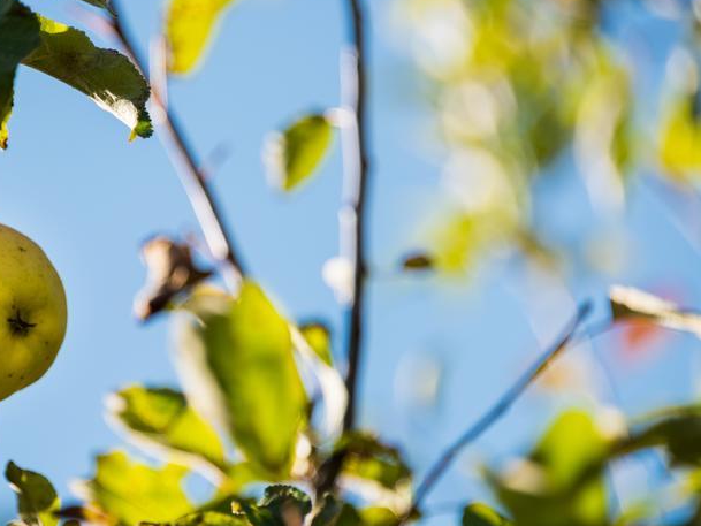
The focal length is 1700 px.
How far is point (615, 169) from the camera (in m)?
0.893
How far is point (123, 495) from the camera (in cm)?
63.3
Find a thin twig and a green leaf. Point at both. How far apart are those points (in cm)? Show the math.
Thin twig: at (357, 203), depth ~ 73.9 cm
Green leaf: at (248, 380), depth ~ 55.8 cm
Difference across the image ~ 8.9 cm
Depth difference = 73.9 - 55.8 = 18.1 cm
Straight-line distance = sqrt(difference across the image**2 + depth difference**2) = sqrt(8.9**2 + 18.1**2) = 20.2 cm
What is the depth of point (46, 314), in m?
0.647
